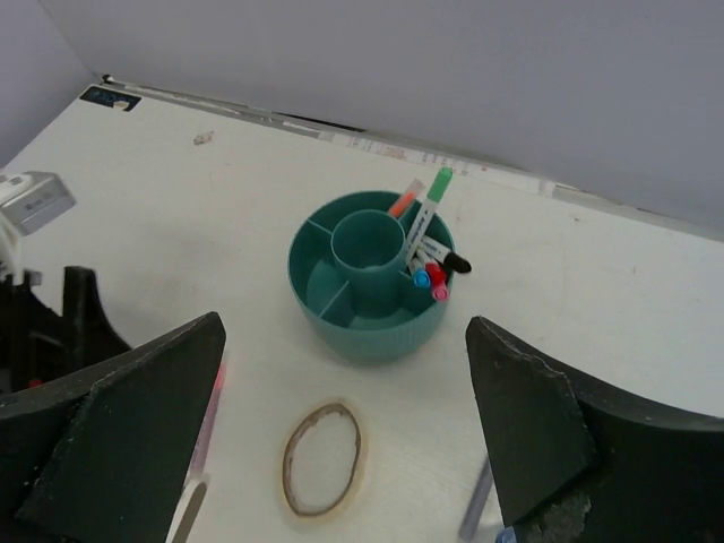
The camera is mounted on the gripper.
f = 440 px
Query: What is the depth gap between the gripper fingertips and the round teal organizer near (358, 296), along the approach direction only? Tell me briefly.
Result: 15.7cm from the fingertips.
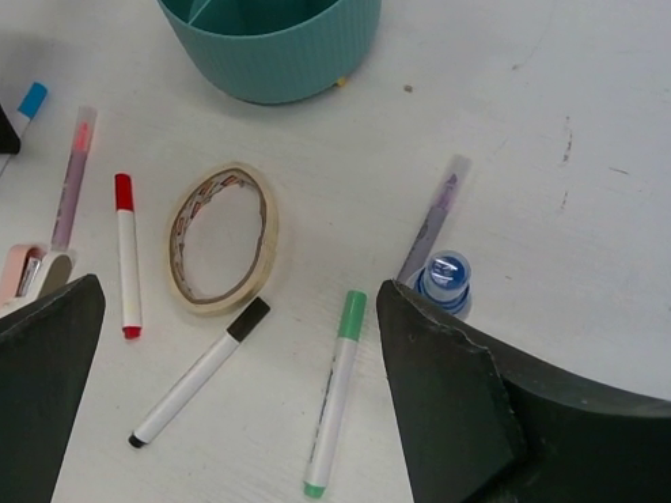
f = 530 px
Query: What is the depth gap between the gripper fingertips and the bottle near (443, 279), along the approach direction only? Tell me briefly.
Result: 3.6cm from the fingertips.
